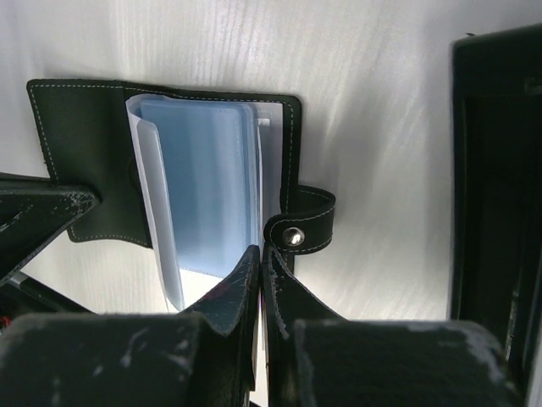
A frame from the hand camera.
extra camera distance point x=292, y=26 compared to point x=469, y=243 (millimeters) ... 22
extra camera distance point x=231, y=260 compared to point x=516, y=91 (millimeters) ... 95
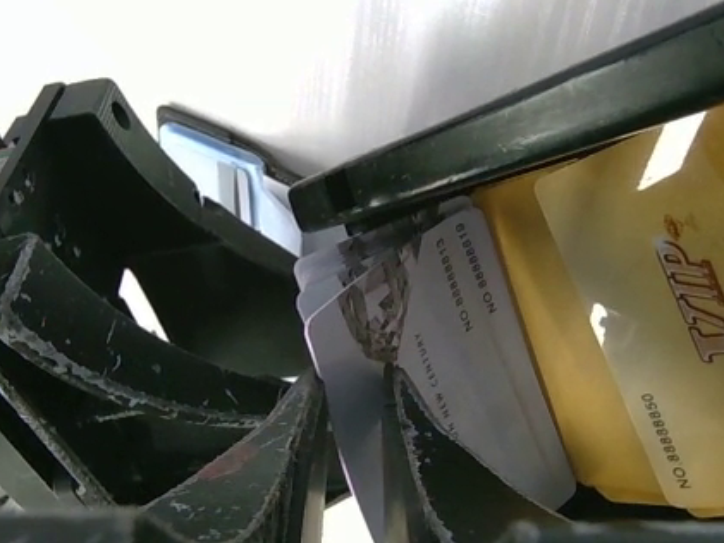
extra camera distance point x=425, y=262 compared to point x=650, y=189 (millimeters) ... 21
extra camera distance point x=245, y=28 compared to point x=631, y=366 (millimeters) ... 103
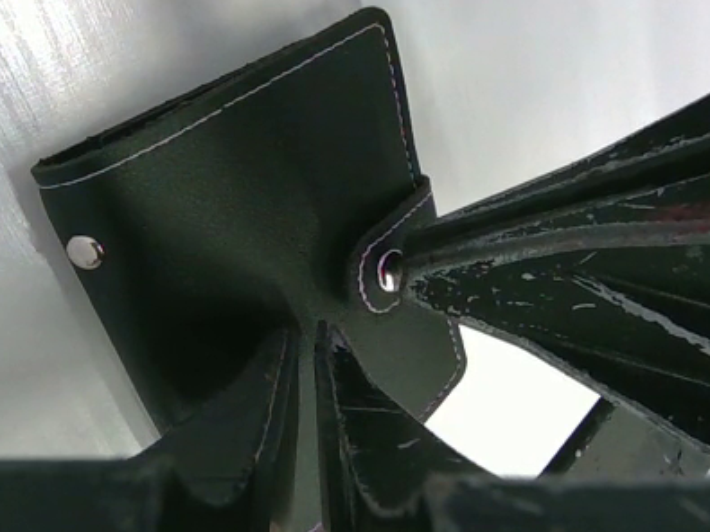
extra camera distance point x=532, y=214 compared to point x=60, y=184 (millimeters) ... 24
